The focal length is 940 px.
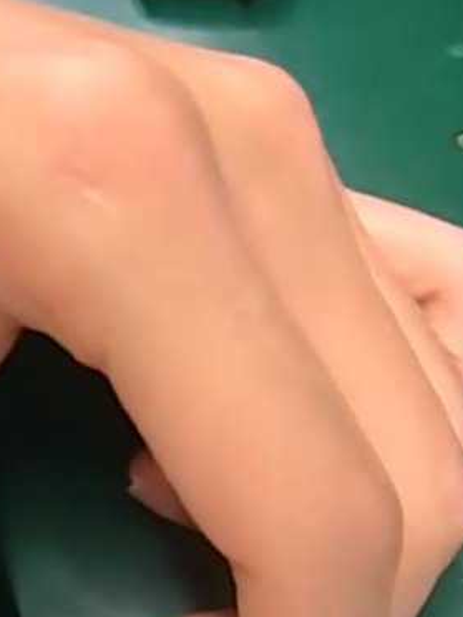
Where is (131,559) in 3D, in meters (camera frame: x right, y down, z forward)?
(-0.015, 0.038, 0.144)

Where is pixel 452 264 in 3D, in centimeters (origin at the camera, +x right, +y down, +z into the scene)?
(3.5, -0.7, 14.6)

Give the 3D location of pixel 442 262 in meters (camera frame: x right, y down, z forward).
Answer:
(0.033, -0.007, 0.146)

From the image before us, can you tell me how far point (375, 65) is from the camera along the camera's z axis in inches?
7.98

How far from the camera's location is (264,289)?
3.80 inches

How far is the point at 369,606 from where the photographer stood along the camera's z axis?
0.096 m

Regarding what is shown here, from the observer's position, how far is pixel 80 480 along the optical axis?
14.1 centimetres

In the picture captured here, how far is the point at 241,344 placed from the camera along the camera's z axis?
0.095m

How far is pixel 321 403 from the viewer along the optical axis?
0.095m

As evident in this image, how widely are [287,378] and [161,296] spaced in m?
0.015

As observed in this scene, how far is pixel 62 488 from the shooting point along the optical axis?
141 millimetres

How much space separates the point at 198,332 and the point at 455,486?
0.128 feet

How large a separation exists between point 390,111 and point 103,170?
0.386 feet

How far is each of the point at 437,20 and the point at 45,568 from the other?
0.143 m

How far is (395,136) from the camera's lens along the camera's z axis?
195 millimetres

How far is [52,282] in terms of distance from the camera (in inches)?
3.77

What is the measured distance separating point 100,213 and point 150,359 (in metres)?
0.015
